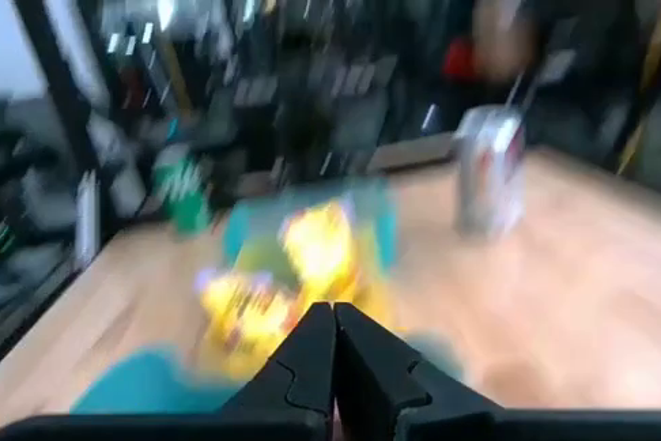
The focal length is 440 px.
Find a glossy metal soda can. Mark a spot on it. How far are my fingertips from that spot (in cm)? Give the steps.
Where the fingertips would meet: at (338, 320), depth ≈ 10.9 cm
Glossy metal soda can: at (491, 135), depth ≈ 45.2 cm
Forward = object depth − fingertip depth = 45.2 − 10.9 = 34.3 cm
Right of the fingertips ≈ 19.2 cm
Down from the fingertips ≈ -13.2 cm
Distance = √(forward² + right² + down²) = √(34.3² + 19.2² + (-13.2)²) = 41.5 cm
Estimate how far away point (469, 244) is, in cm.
49.1
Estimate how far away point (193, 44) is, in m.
3.347
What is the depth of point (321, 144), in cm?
72.3
